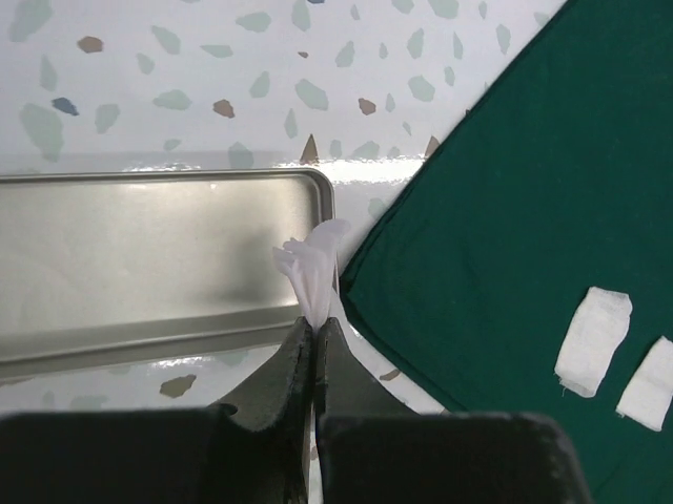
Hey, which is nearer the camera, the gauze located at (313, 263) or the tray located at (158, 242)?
The gauze.
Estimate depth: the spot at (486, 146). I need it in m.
About 0.253 meters.
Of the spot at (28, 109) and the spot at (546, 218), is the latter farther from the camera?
Yes.
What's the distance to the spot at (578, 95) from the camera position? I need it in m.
About 0.267 meters.
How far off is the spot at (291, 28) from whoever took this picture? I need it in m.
About 0.216 meters.
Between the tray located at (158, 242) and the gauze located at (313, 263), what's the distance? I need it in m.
About 0.111 meters.
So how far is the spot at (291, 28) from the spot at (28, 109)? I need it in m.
About 0.133 meters.
